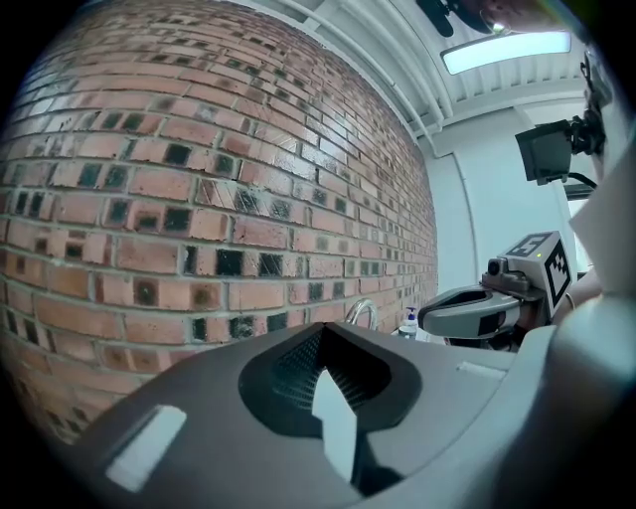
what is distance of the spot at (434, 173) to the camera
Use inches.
It's roughly 50.3 in from the lens.

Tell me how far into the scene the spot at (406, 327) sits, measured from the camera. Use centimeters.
55.6 cm or so.

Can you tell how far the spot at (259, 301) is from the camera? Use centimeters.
Approximately 27.5 cm.

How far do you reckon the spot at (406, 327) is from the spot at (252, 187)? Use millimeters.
Close to 740 mm.

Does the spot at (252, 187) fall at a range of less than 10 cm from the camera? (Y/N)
N

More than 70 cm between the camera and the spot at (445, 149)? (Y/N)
Y

